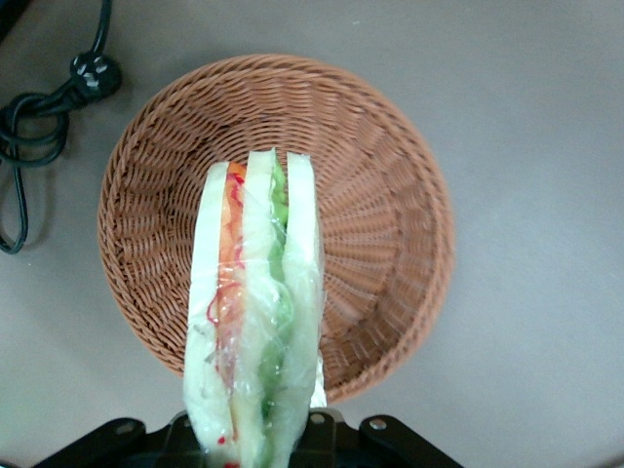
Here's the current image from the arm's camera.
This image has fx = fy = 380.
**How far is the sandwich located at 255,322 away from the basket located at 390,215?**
Roughly 22.9 centimetres

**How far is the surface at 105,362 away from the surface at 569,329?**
Roughly 47.3 centimetres

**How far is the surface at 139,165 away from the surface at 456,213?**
Roughly 27.5 centimetres

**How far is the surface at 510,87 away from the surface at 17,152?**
Roughly 44.4 centimetres

